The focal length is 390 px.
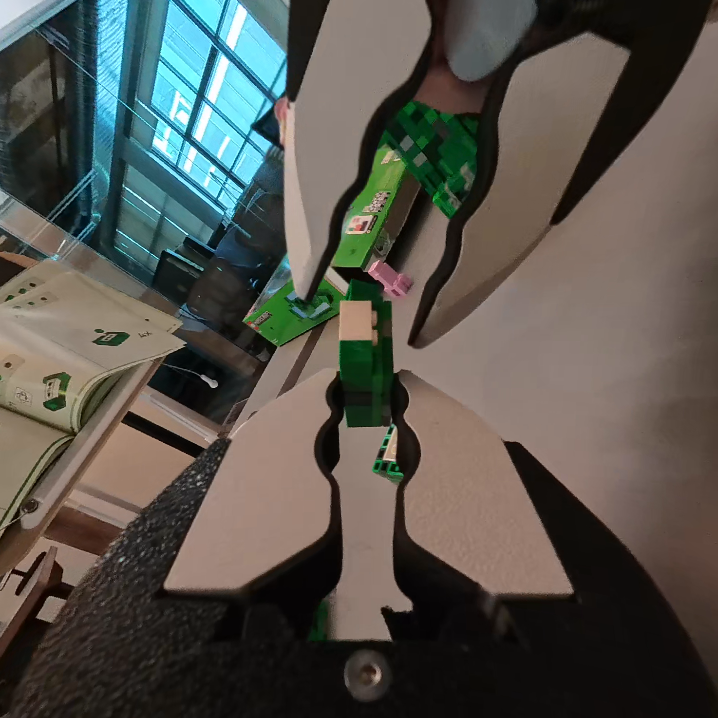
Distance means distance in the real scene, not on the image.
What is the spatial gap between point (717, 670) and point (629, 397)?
3.71 inches

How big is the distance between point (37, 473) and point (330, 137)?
405mm

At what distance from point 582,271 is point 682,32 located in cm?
13.7

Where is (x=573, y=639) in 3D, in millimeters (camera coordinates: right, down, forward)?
(31, 41, 52)

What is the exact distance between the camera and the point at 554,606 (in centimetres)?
5.7

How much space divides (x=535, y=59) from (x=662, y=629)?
0.126 metres

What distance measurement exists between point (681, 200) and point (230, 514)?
251mm

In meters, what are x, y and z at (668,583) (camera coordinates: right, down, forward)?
(0.095, 0.069, 0.112)

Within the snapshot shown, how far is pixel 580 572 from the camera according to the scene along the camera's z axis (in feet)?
0.203

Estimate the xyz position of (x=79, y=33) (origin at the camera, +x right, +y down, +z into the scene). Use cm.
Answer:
(-242.5, -278.4, 378.5)

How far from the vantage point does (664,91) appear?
0.107 meters

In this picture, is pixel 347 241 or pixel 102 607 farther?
pixel 347 241

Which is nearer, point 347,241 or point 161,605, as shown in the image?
point 161,605

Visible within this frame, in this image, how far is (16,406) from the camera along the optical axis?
1.265 ft

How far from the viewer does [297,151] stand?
11.9cm

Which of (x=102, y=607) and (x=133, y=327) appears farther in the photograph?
(x=133, y=327)

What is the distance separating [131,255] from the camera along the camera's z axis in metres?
5.222

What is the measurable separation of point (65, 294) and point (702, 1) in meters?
0.580

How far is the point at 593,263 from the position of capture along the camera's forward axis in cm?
22.5

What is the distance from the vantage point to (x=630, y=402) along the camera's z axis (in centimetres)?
15.7

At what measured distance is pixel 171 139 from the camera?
17.052 feet
